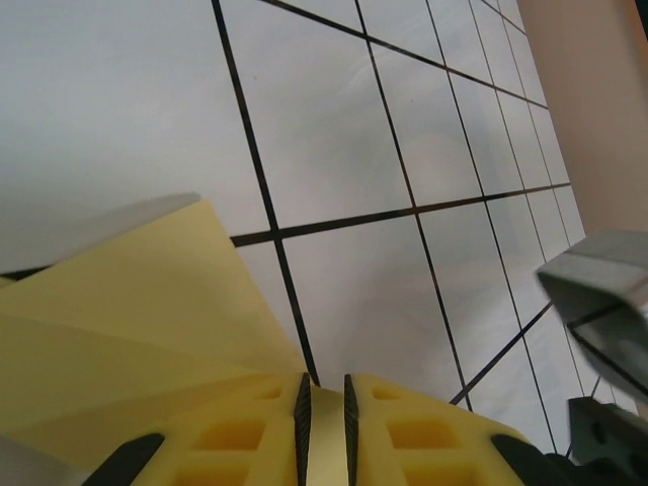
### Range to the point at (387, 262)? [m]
About 0.188 metres.

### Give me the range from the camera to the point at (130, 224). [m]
About 0.109 metres.

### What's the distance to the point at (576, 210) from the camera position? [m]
About 0.493 metres.

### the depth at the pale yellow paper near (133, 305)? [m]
About 0.104 metres.

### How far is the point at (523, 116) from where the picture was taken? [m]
About 0.417 metres.

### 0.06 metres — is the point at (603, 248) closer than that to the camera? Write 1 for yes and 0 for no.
0

